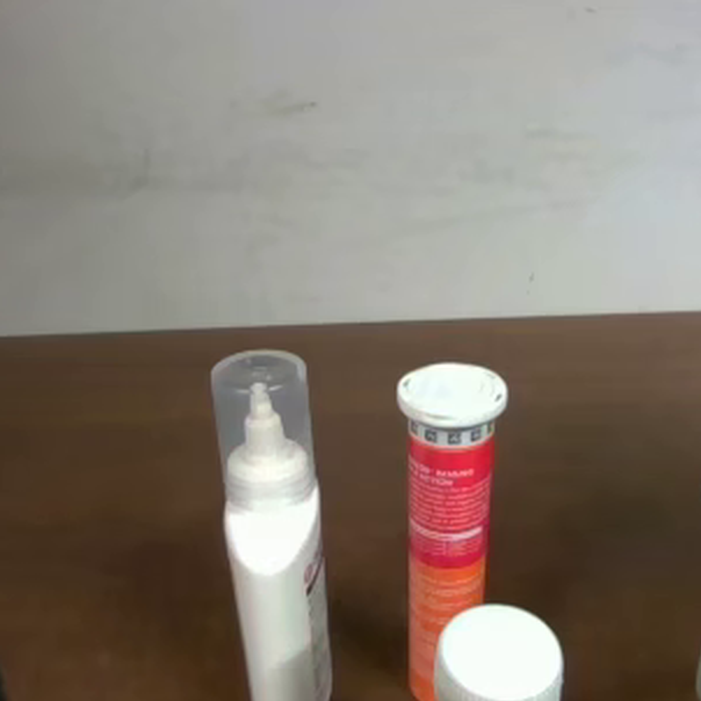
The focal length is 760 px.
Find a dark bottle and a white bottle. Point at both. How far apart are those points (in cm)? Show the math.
Dark bottle: pixel (500, 660), depth: about 17.5 cm
White bottle: pixel (272, 511), depth: about 24.4 cm
Difference across the image: about 6.8 cm
Depth difference = 24.4 - 17.5 = 6.9 cm
Distance = sqrt(difference across the image^2 + depth difference^2) = sqrt(6.8^2 + 6.9^2) = 9.7 cm
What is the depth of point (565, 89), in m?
0.542
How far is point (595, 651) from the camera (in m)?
0.321
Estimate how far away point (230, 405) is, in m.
0.238
